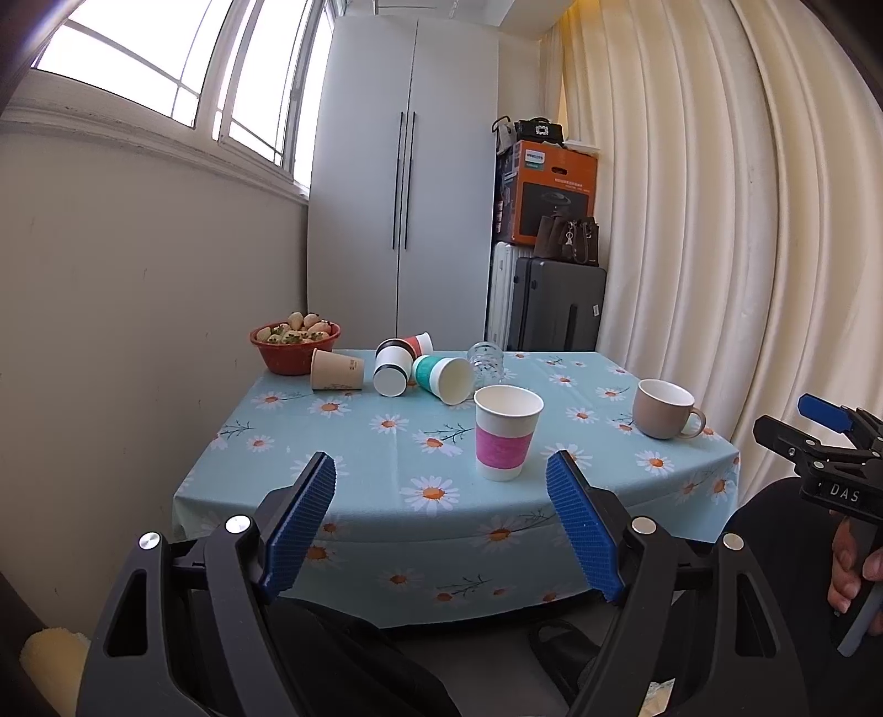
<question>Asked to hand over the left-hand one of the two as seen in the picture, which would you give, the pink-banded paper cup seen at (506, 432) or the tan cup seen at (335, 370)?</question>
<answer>the tan cup</answer>
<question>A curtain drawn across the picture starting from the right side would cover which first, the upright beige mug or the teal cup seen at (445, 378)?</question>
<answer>the upright beige mug</answer>
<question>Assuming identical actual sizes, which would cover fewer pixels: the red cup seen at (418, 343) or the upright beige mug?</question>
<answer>the red cup</answer>
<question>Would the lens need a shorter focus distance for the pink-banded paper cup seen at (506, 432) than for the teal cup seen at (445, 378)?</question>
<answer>yes</answer>
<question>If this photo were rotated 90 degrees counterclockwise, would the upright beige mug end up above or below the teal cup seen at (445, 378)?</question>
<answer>above</answer>
